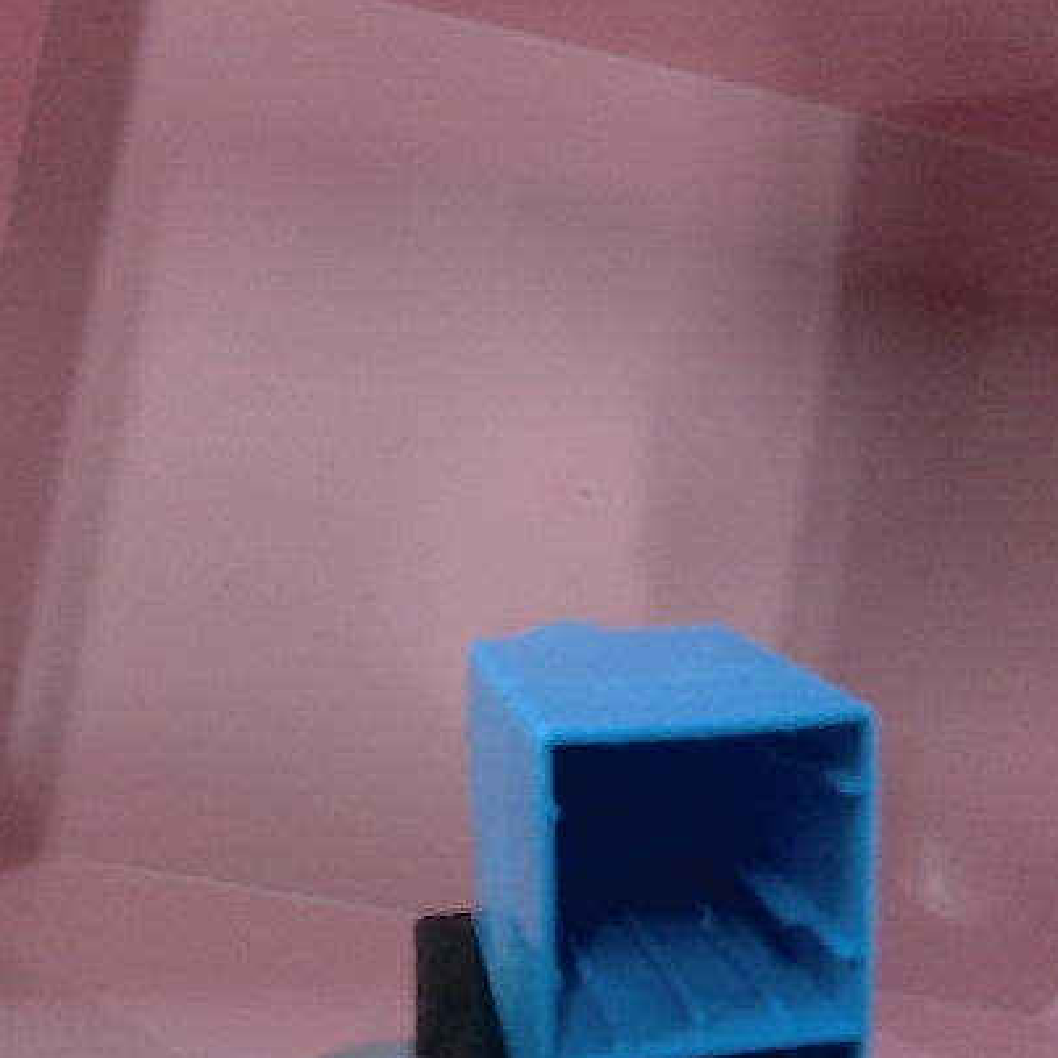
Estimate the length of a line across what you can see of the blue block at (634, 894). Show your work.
Real size ≈ 4.6 cm
Edge pixels: (479, 900), (871, 887)
Size in the image = √((871 − 479)² + (900 − 887)²) = 392 px
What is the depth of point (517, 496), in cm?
30.8
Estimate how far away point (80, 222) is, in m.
0.30
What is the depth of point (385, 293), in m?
0.30
